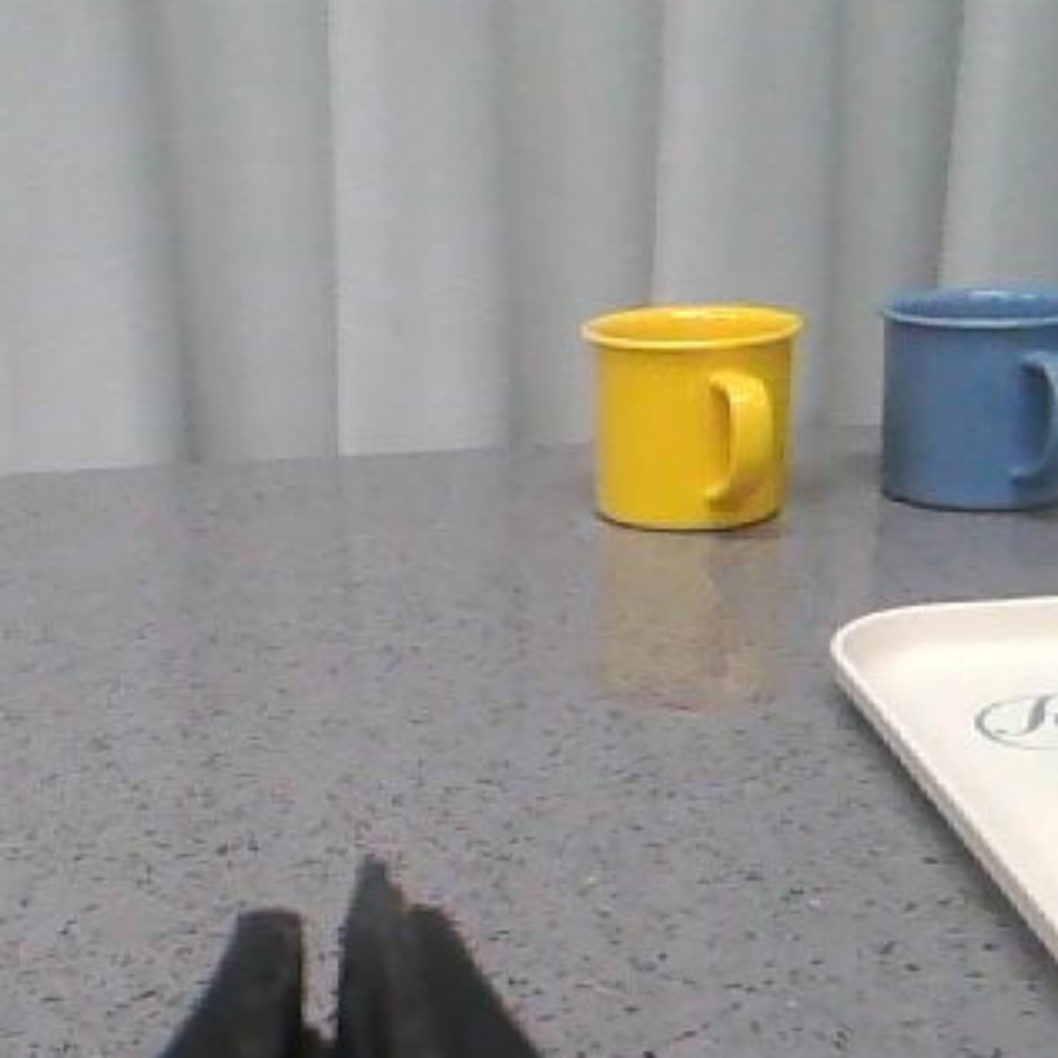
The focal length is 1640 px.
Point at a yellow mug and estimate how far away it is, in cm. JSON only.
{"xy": [694, 376], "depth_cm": 55.9}
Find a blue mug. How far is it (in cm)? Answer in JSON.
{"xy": [986, 359], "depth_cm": 55.8}
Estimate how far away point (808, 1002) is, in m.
0.295
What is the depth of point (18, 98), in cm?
68.3
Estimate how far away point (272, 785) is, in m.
0.400
